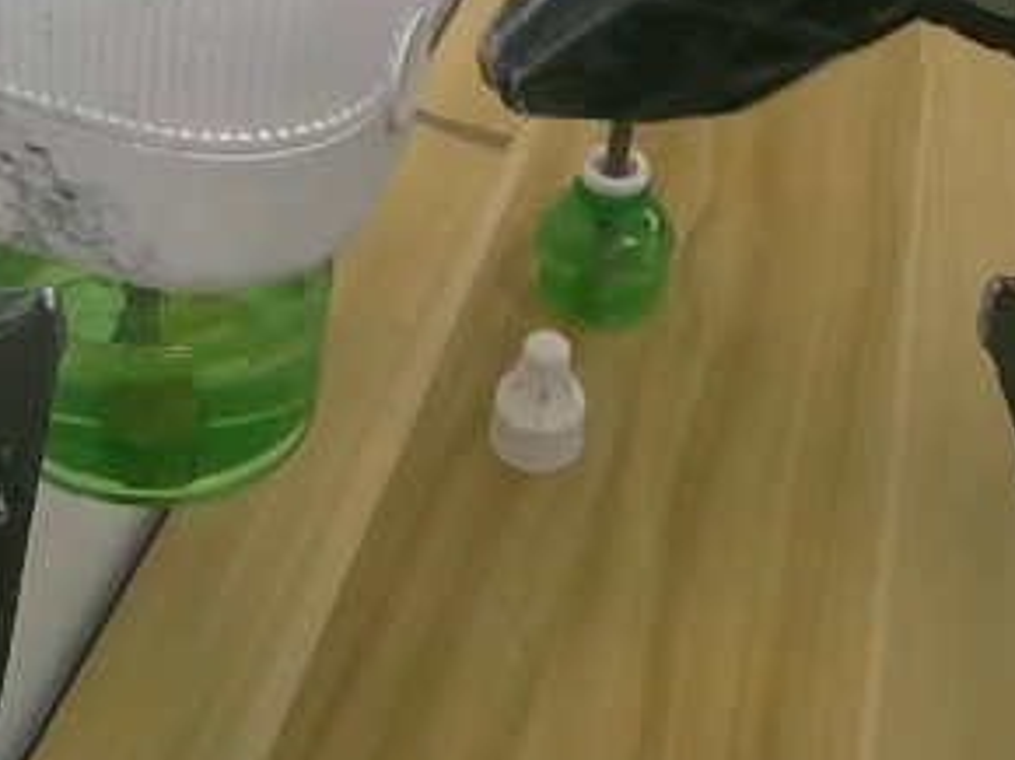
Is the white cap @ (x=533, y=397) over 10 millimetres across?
Yes
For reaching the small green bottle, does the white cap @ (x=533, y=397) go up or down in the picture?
Up
